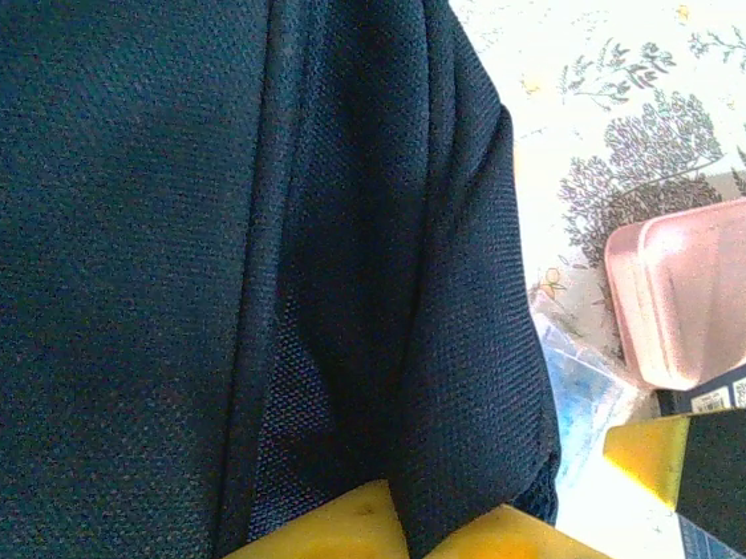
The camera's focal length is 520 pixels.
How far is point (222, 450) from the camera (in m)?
0.09
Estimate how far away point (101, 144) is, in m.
0.08
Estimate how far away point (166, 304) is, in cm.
8.2
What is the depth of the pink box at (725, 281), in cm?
28.1
